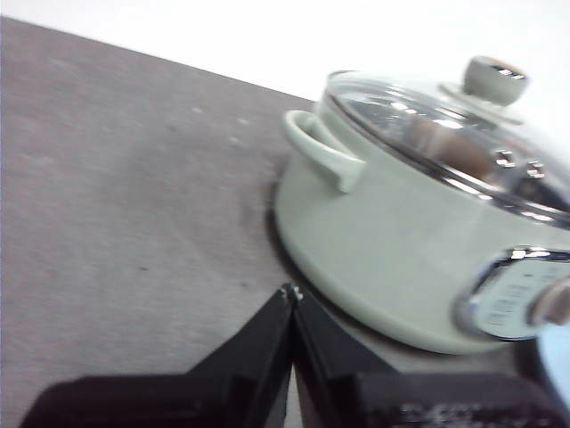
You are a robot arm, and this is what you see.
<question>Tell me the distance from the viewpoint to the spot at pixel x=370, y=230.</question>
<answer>roughly 0.261 meters</answer>
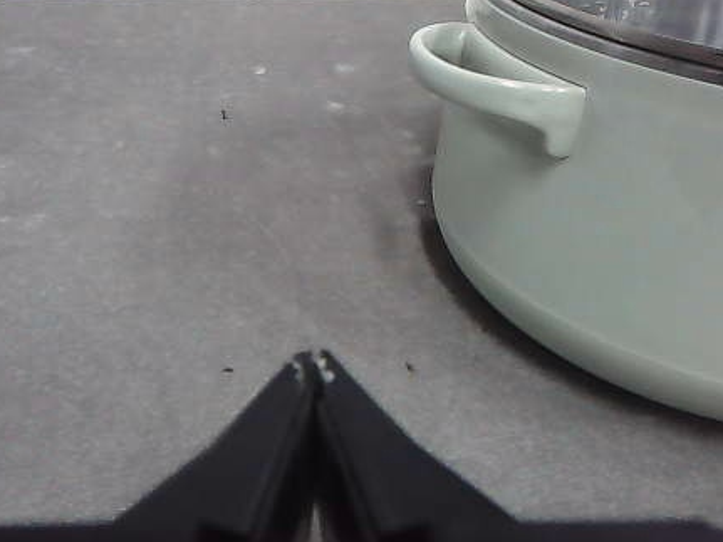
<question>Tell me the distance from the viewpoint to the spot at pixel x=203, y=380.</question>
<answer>roughly 0.300 meters</answer>
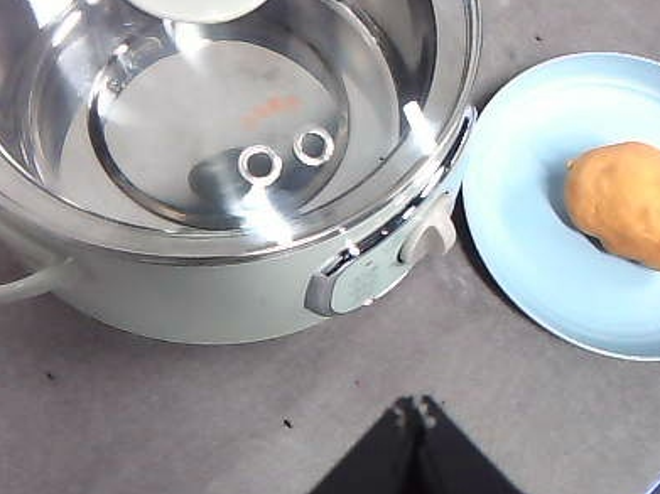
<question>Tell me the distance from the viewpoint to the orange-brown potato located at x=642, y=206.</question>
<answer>roughly 0.409 meters</answer>
